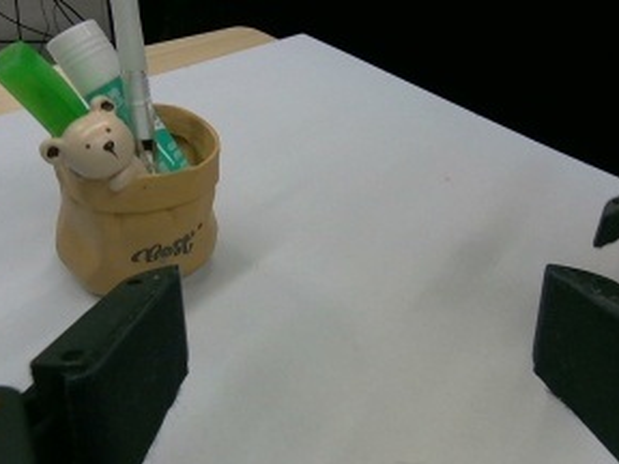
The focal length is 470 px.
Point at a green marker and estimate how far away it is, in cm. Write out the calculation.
Position in the image: (37, 87)
Edge pixels: (20, 104), (54, 71)
Span in the image = √((54 - 20)² + (104 - 71)²) = 47 px
Real span ≈ 1.9 cm
Distance from the camera = focal length · real span / span in the image = 470 · 1.9 / 47 = 19.0 cm
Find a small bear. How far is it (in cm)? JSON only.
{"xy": [97, 147], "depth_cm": 18.3}
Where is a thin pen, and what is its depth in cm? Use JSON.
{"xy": [130, 65], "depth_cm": 20.1}
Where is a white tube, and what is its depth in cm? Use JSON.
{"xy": [89, 54], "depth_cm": 20.9}
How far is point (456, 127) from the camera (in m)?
0.496
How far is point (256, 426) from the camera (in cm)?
21.5
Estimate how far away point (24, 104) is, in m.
0.189
